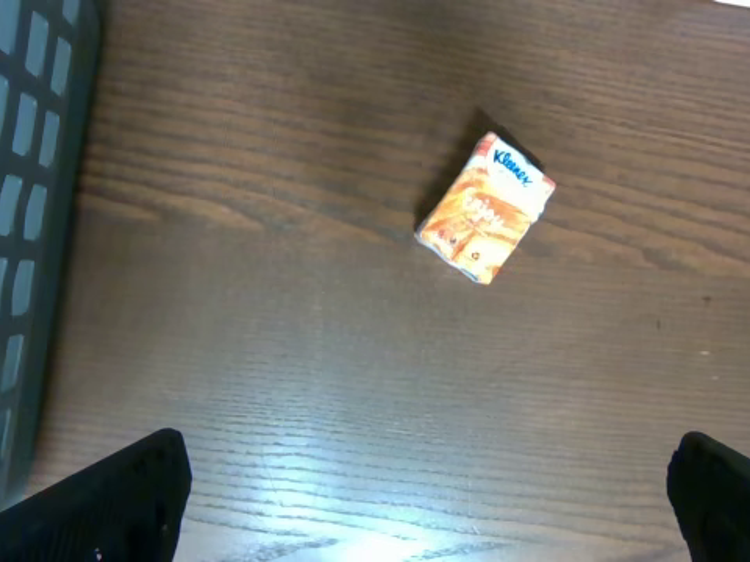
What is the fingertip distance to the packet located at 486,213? Approx. 8.3 inches.
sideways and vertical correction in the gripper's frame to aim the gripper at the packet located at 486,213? 1.3 inches right, then 0.8 inches down.
